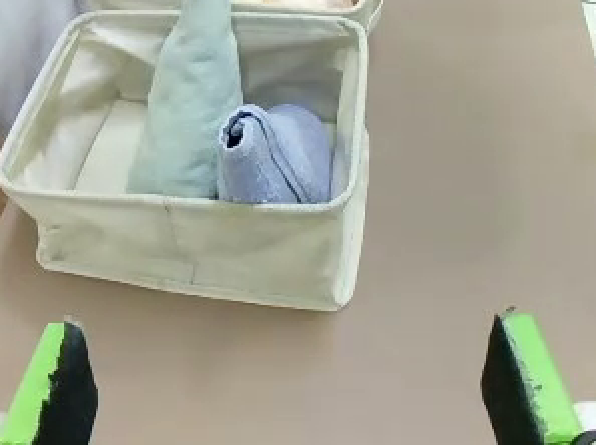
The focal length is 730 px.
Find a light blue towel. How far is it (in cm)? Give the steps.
Location: (195, 93)
Endpoints: (158, 66), (239, 87)
Span in the image = sqrt((239 - 158)^2 + (87 - 66)^2) = 84 px
True span: about 7.0 cm
Distance = focal length * true span / span in the image = 730 * 7.0 / 84 = 60.8 cm
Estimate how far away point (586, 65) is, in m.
0.79
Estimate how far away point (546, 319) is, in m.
0.58
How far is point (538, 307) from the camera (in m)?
0.59
